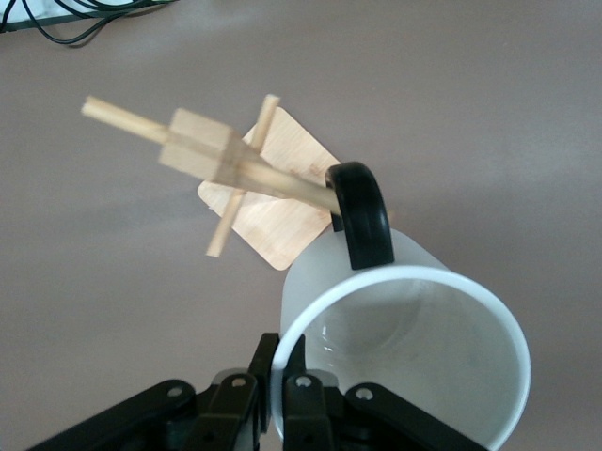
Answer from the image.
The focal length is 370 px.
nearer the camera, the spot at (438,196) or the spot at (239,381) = the spot at (239,381)
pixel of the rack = (255,174)
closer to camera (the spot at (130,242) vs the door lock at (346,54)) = door lock not visible
